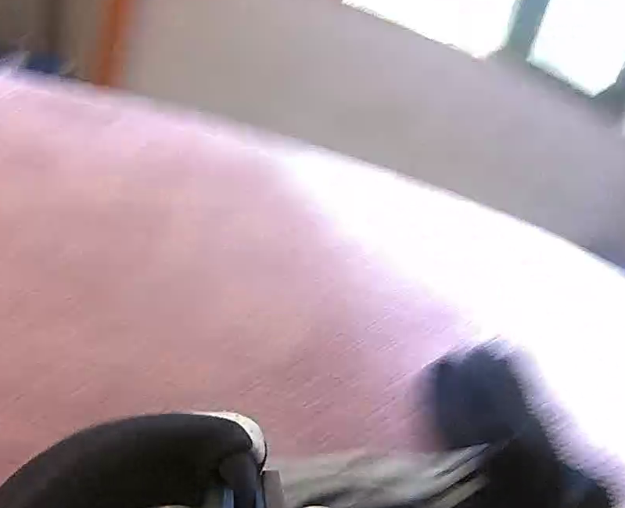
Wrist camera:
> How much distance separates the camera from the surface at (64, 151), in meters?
That's 0.827 meters.
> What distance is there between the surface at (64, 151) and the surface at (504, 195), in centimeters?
approx 171.9 centimeters
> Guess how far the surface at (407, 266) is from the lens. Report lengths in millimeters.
I'd say 950 millimeters.
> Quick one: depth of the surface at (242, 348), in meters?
Depth: 0.575 meters.
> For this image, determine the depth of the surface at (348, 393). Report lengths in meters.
Around 0.590 meters.
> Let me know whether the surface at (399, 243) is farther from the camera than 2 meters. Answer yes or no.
No
